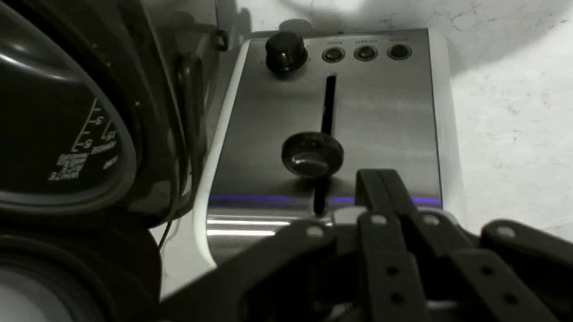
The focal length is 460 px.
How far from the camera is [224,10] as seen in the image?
357 mm

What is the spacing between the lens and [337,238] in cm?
12.7

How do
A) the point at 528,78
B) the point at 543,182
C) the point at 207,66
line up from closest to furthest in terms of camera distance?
the point at 207,66
the point at 528,78
the point at 543,182

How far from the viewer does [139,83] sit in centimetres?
20.9

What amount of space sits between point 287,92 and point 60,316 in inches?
7.72

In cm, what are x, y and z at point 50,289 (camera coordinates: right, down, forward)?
(-14.9, 8.1, 29.4)

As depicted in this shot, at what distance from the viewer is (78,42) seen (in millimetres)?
187

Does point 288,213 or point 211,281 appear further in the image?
point 288,213

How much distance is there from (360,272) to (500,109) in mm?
359

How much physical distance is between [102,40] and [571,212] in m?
0.537

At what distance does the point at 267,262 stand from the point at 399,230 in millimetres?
38

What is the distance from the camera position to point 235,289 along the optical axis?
3.86 inches

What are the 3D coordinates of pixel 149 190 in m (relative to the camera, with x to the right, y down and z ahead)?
(-0.088, 0.019, 0.295)

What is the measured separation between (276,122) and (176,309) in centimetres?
20.8

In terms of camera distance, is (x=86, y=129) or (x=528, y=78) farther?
(x=528, y=78)

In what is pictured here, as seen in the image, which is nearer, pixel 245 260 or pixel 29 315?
pixel 245 260

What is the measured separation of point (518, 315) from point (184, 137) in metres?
0.213

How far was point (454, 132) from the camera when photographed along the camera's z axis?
0.267 m

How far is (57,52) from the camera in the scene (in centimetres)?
17.8

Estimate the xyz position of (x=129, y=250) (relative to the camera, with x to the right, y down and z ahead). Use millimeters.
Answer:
(-109, 62, 321)

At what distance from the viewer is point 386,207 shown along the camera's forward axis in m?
0.137

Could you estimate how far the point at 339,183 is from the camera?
0.258 metres

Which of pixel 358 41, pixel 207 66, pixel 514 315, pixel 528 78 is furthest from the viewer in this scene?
pixel 528 78
